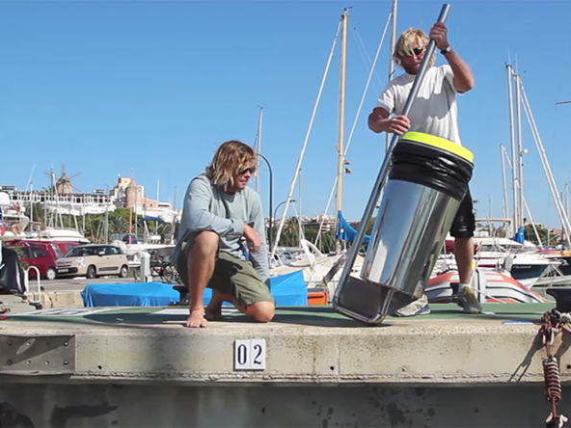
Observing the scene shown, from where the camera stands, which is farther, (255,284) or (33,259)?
(33,259)

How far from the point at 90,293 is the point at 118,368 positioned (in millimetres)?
4602

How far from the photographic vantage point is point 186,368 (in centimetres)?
326

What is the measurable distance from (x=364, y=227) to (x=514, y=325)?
3.05 feet

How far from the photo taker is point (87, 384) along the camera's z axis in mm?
3440

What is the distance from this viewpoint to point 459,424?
134 inches

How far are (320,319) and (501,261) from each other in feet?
79.4

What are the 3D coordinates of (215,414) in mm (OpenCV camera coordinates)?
(-365, 1052, 3462)

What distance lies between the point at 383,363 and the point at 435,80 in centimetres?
185

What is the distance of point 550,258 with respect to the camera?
30.0 metres

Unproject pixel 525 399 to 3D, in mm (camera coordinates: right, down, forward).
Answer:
(1239, 960, 3345)

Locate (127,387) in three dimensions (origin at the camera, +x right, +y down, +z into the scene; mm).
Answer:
(-829, 912, 3511)

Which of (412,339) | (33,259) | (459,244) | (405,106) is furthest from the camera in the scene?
(33,259)

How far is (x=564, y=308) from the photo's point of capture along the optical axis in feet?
10.6

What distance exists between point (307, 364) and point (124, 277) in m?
29.7

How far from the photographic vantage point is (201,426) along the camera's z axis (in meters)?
3.48

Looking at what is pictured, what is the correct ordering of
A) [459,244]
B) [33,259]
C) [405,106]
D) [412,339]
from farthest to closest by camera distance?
[33,259], [459,244], [405,106], [412,339]

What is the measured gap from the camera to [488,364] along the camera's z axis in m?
3.11

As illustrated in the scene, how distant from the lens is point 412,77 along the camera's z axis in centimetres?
419

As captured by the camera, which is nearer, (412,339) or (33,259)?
(412,339)

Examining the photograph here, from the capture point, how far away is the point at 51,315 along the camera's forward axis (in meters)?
4.46

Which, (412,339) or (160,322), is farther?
(160,322)

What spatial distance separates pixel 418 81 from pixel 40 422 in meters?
2.78
